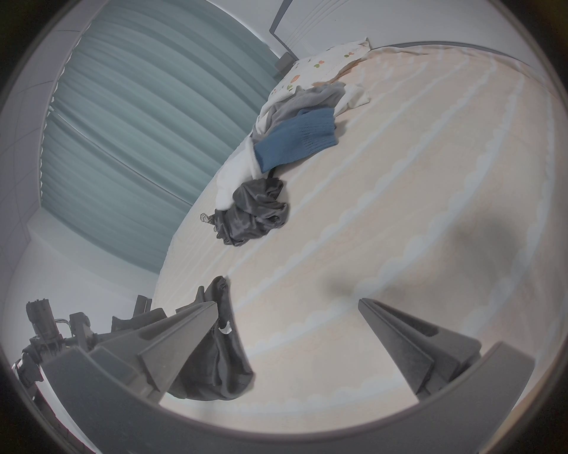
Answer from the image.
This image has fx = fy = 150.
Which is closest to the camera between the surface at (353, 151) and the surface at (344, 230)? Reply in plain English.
Between the surface at (344, 230) and the surface at (353, 151), the nearer to the camera turns out to be the surface at (344, 230).
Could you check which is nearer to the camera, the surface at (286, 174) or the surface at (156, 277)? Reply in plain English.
Depth-wise, of the surface at (286, 174) and the surface at (156, 277), the nearer is the surface at (286, 174).
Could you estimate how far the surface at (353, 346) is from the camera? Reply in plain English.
In camera coordinates, the surface at (353, 346) has a depth of 0.101 m.
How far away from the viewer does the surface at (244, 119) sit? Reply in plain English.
In this image, the depth of the surface at (244, 119) is roughly 1.201 m.
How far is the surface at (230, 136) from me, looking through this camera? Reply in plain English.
The surface at (230, 136) appears at a camera distance of 1.270 m.
